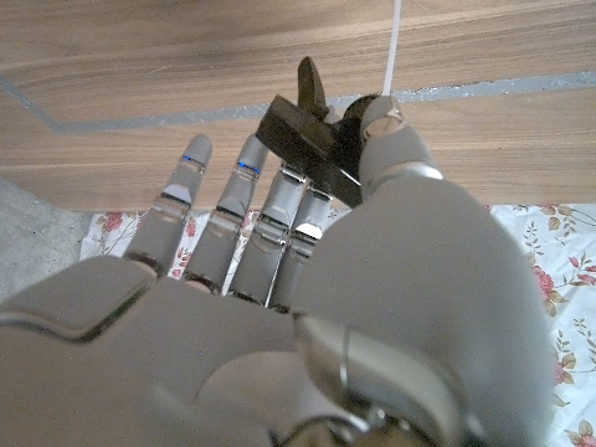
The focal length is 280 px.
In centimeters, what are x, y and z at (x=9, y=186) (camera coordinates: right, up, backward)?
(-55.6, 6.5, -47.0)

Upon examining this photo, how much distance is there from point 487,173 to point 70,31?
55.6cm

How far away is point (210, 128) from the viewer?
1.173 ft

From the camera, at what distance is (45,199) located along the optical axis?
52.9 cm

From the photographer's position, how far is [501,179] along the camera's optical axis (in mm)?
477

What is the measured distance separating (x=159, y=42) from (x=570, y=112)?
45.1 centimetres

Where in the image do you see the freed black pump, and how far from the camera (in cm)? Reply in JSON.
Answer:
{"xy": [308, 130], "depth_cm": 12.3}

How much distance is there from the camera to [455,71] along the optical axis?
0.299 metres

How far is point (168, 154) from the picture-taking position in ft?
1.328

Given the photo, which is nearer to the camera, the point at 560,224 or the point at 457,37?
the point at 457,37

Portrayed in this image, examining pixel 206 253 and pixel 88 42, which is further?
pixel 88 42

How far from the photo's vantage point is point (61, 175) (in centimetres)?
44.9

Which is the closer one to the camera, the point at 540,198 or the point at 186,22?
the point at 186,22

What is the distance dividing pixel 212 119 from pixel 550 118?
0.400 m

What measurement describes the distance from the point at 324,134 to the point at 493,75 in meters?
0.275

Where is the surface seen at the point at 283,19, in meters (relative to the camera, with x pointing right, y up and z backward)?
(-0.014, 0.163, -0.244)

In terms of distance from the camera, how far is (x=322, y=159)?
0.415 feet

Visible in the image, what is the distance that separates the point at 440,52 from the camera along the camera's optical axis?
11.08 inches
